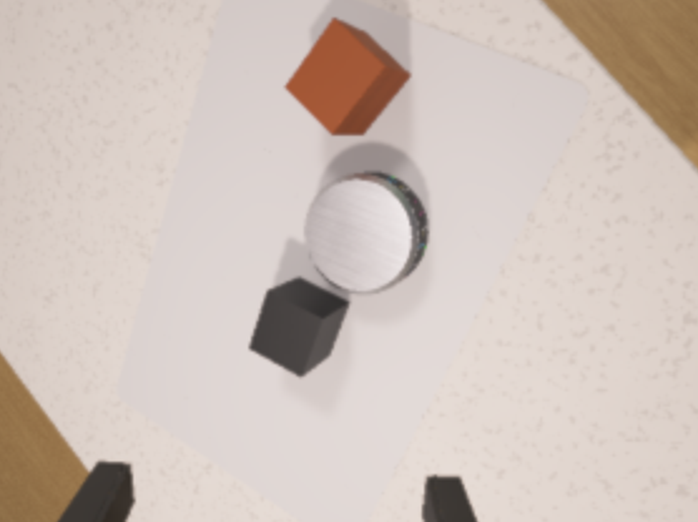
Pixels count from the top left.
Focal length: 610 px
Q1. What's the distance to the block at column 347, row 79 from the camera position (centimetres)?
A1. 38.5 centimetres.

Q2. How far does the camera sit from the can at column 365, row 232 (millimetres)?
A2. 422 millimetres.

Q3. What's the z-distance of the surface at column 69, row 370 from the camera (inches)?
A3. 23.8 inches.

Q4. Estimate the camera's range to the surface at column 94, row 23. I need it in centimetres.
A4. 52.0 centimetres.

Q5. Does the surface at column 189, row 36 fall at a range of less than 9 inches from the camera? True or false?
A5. False.

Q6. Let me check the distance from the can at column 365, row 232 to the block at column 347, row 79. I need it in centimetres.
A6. 10.0 centimetres.

